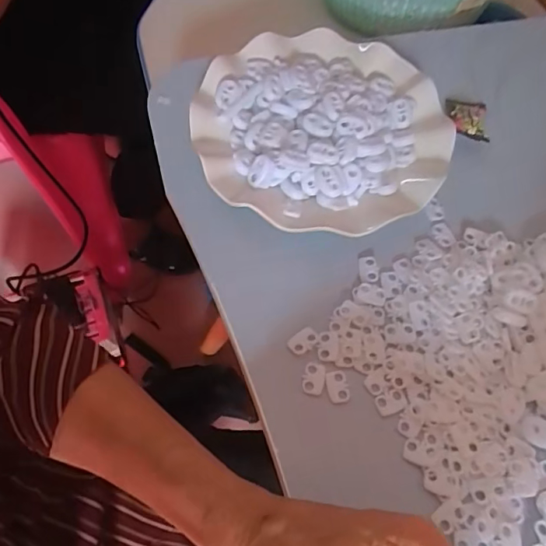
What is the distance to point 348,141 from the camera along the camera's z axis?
0.33 metres

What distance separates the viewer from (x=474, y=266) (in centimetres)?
31.5

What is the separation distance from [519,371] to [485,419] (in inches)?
1.40

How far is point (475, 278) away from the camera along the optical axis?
1.007 ft

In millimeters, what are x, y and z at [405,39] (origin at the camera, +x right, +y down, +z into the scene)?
(114, -202, 426)

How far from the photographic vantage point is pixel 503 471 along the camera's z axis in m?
0.26

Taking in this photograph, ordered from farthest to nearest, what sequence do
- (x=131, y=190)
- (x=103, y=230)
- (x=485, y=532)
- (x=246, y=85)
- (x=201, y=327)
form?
(x=201, y=327) > (x=103, y=230) > (x=131, y=190) > (x=246, y=85) > (x=485, y=532)

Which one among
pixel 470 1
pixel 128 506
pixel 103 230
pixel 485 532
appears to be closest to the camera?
pixel 485 532

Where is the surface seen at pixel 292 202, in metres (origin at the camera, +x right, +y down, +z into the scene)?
(0.013, -0.046, 0.322)

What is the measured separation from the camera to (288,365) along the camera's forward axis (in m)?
0.29

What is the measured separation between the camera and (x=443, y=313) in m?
0.30

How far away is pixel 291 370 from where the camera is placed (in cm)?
28.7

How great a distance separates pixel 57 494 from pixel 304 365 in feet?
0.74

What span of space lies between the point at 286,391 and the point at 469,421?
0.336 feet

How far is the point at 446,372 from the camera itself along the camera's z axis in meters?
0.28

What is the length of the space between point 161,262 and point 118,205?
0.22 meters

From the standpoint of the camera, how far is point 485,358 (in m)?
0.29

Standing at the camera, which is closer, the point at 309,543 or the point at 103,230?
the point at 309,543

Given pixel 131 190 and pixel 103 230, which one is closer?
pixel 131 190

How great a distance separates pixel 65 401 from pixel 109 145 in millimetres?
592

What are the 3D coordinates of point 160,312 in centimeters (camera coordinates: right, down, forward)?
(-24.9, 8.7, 109.3)

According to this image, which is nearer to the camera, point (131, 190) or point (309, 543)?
point (309, 543)

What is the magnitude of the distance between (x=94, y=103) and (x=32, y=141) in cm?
13.5
